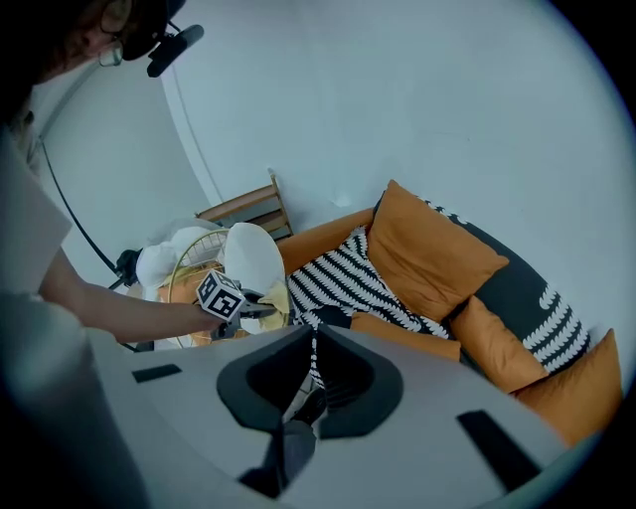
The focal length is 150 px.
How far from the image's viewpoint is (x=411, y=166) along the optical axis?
564mm

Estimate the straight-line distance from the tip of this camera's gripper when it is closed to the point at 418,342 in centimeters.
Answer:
41.4

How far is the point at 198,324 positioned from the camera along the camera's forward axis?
9.18 inches

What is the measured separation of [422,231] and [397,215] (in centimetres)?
12.9

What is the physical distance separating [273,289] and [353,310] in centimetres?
32.7

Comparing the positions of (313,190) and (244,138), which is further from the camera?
(313,190)

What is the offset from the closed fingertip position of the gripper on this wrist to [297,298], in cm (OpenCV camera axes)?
(-9.2, 16.5, 57.0)

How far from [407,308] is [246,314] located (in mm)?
556

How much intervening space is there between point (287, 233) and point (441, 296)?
51.36 inches

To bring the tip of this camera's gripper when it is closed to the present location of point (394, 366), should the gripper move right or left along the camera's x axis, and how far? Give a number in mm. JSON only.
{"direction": "right", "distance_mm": 41}

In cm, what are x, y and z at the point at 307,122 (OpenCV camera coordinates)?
(-8.5, -97.2, 91.8)

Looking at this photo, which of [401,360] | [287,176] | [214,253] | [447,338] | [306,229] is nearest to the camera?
[401,360]

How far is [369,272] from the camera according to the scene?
0.663 m

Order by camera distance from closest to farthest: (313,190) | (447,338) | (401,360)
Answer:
(401,360) → (447,338) → (313,190)

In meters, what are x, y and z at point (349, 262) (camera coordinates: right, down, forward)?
(0.149, 0.054, 0.722)

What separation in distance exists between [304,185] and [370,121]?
72.9 centimetres

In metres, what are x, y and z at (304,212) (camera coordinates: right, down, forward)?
(-0.136, -0.381, 1.402)

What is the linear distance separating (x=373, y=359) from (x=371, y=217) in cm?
79.3

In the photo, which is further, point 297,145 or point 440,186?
point 297,145

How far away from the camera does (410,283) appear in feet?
1.660

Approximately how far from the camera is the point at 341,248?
2.569 feet

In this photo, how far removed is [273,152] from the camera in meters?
0.987

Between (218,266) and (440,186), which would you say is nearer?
(440,186)

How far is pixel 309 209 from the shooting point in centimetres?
139.8

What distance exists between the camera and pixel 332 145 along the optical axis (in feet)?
3.451

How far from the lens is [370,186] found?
0.900 m

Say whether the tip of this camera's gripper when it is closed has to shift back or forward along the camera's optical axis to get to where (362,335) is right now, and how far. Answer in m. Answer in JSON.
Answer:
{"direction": "back", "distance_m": 0.021}
